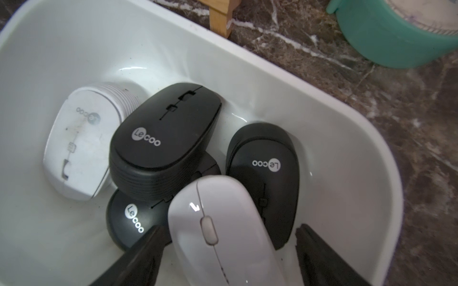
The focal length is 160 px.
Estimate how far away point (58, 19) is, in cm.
10.2
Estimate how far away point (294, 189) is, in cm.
12.2
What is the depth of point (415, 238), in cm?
14.5
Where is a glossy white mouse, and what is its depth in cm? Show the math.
Pixel: (215, 198)
Endpoints: (177, 255), (263, 224)
Span in pixels = sqrt((263 - 177)^2 + (255 - 224)^2) = 91 px
True span ≈ 5.6 cm
Distance = focal length * true span / span in pixels = 160 * 5.6 / 91 = 9.8 cm
